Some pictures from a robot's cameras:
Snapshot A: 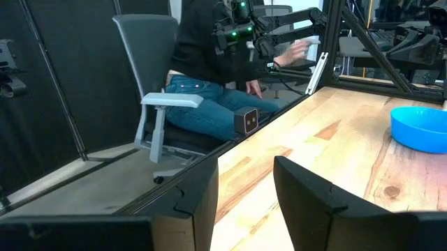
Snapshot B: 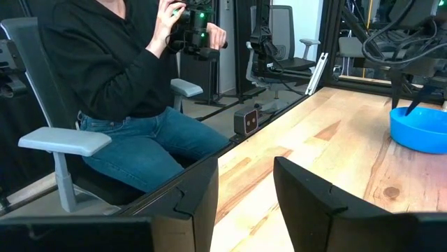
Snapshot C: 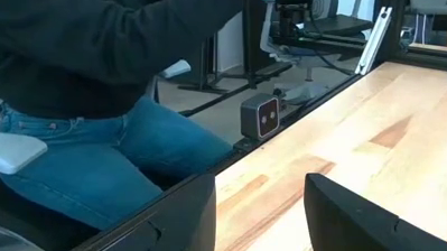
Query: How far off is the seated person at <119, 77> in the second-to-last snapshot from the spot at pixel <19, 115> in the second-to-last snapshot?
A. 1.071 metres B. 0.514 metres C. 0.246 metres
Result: A. 1.071 metres
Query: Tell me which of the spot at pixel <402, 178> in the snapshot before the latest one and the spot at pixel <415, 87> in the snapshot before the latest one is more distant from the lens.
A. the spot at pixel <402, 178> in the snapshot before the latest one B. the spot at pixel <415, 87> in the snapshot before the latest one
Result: B. the spot at pixel <415, 87> in the snapshot before the latest one
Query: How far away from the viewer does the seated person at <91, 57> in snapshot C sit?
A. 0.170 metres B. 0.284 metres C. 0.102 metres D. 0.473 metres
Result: D. 0.473 metres
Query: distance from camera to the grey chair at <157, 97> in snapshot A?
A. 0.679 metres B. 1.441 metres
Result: A. 0.679 metres
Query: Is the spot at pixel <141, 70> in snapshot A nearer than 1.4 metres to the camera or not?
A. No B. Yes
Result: B. Yes
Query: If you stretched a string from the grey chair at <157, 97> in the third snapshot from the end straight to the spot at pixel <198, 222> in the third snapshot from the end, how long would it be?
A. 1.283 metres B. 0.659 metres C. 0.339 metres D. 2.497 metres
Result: B. 0.659 metres
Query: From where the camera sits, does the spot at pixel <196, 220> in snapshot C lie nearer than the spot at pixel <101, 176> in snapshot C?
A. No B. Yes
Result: B. Yes
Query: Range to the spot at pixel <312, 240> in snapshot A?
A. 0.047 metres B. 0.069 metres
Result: B. 0.069 metres
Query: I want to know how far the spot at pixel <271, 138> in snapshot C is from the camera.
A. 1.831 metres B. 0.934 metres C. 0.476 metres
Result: C. 0.476 metres
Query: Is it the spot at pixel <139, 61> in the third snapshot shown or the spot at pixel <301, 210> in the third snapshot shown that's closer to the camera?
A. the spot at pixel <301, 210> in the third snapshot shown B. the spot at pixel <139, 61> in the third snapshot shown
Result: A. the spot at pixel <301, 210> in the third snapshot shown
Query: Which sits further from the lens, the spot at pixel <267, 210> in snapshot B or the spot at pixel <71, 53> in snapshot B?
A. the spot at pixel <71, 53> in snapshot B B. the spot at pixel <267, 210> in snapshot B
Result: A. the spot at pixel <71, 53> in snapshot B
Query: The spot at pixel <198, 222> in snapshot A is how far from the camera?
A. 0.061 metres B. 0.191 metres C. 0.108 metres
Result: A. 0.061 metres
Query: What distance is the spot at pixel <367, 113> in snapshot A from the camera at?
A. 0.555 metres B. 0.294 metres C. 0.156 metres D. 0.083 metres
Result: A. 0.555 metres
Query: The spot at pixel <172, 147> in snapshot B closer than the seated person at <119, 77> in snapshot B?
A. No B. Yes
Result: A. No
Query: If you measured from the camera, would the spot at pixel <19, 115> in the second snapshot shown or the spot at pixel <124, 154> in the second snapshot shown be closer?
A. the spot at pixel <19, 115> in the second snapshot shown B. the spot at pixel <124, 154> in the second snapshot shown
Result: B. the spot at pixel <124, 154> in the second snapshot shown
